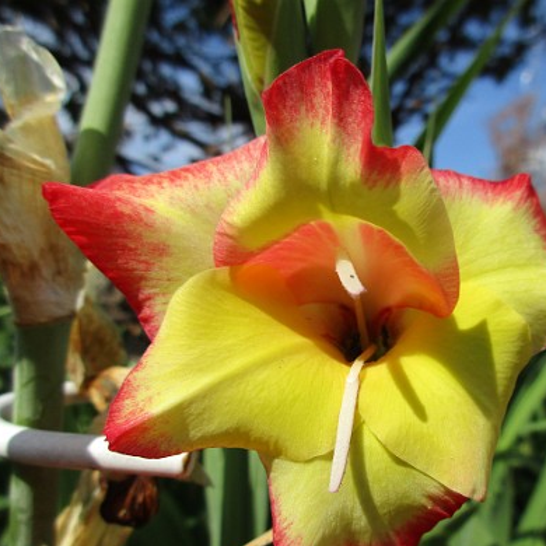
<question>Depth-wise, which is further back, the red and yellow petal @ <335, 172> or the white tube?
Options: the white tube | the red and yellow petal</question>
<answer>the white tube</answer>
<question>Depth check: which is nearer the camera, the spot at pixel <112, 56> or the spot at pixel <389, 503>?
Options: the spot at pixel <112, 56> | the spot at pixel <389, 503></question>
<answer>the spot at pixel <389, 503></answer>
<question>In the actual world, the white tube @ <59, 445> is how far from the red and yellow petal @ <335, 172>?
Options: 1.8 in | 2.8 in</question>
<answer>2.8 in</answer>
